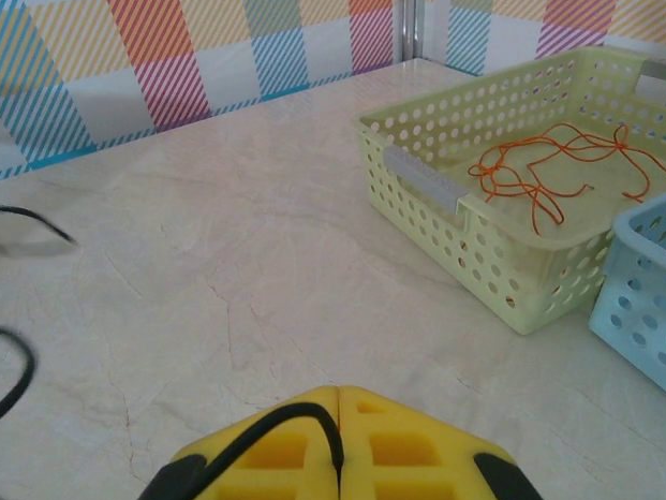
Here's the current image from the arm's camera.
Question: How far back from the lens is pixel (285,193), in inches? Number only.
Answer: 16.7

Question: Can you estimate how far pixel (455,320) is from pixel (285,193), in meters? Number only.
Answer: 0.218

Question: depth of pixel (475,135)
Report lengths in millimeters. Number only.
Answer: 421

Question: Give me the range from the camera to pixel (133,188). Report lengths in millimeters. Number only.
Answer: 461

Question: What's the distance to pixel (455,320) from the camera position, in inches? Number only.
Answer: 11.1

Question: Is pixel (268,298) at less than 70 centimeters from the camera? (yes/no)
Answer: Yes

